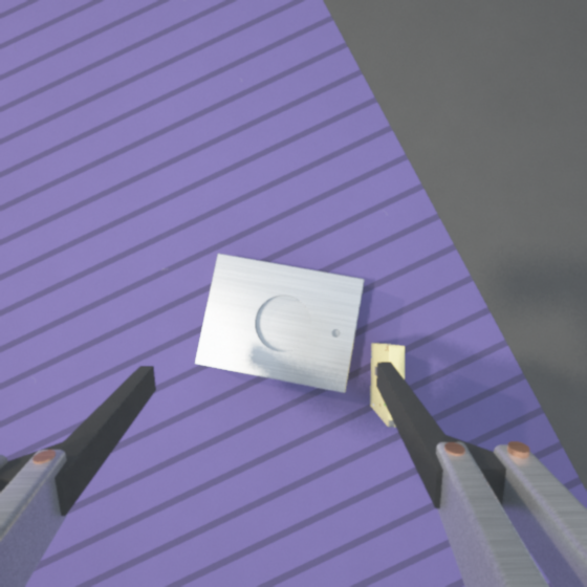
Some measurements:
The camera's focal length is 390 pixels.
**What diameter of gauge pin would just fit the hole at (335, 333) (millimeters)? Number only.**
5

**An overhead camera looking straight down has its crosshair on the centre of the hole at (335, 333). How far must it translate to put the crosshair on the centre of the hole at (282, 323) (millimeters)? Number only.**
30

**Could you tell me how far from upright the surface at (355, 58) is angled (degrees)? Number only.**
85

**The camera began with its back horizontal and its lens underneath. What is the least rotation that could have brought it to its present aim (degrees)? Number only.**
7

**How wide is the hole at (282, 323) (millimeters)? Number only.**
32

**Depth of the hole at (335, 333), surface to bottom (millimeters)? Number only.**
5

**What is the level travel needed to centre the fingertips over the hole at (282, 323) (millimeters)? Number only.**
22

